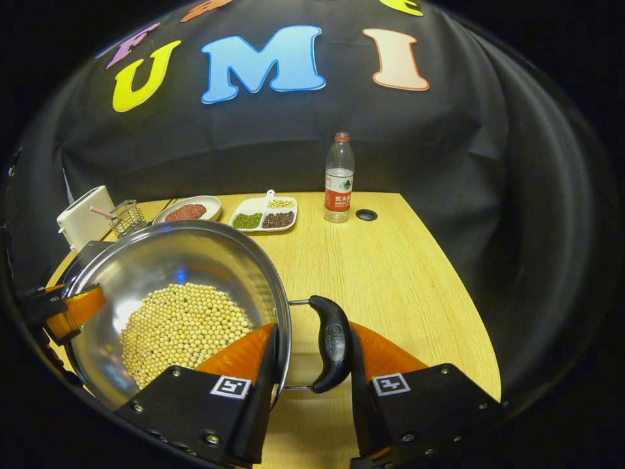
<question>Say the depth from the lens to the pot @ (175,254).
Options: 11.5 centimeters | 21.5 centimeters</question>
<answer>21.5 centimeters</answer>
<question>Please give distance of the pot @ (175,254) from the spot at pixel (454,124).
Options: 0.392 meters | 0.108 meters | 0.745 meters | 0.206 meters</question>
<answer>0.745 meters</answer>
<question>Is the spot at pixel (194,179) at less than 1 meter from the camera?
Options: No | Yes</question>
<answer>Yes</answer>
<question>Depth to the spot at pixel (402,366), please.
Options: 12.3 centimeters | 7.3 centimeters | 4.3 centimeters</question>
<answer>7.3 centimeters</answer>
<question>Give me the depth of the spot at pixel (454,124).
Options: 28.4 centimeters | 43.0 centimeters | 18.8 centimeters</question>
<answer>43.0 centimeters</answer>
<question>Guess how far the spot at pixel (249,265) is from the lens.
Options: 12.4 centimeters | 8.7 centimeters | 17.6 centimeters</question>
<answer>17.6 centimeters</answer>
